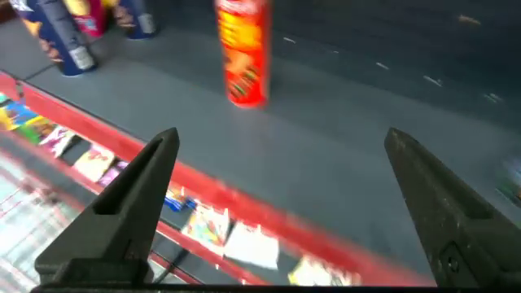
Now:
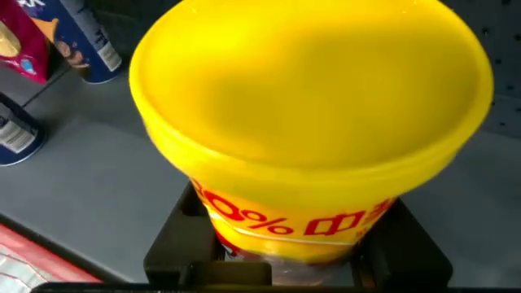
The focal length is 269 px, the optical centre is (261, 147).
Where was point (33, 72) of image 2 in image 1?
[93, 28]
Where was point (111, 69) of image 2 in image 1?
[147, 31]
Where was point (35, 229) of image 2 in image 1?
[90, 109]
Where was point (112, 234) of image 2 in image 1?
[138, 116]
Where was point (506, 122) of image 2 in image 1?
[398, 81]
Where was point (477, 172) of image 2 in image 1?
[375, 109]
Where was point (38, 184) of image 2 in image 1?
[93, 88]
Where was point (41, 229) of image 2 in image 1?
[94, 109]
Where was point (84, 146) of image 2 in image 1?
[124, 73]
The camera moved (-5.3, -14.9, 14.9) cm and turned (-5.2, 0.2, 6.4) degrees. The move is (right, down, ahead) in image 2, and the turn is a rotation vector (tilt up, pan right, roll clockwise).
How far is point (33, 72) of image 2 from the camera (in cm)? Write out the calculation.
Match in image 1: (93, 28)
Lens distortion: small
Corrected for the turn = (93, 28) rotated by (5.2, -0.2, -6.4) degrees = (70, 18)
Disparity in y = 18 − 72 = -54 px
Pixels from centre = 18 − 147 = -129 px
Depth = (focal length × move down − pixels from centre × move ahead) ÷ disparity = (269 × (-14.9) − (-129) × 14.9) ÷ (-54) = (-4008.1 − (-1922.1)) ÷ (-54) = -2086 ÷ (-54) = 38.6 cm
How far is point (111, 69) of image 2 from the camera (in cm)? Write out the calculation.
Match in image 1: (147, 31)
Lens distortion: small
Corrected for the turn = (147, 31) rotated by (5.2, -0.2, -6.4) degrees = (127, 15)
Disparity in y = 15 − 69 = -54 px
Pixels from centre = 15 − 147 = -132 px
Depth = (focal length × move down − pixels from centre × move ahead) ÷ disparity = (269 × (-14.9) − (-132) × 14.9) ÷ (-54) = (-4008.1 − (-1966.8)) ÷ (-54) = -2041.3 ÷ (-54) = 37.8 cm
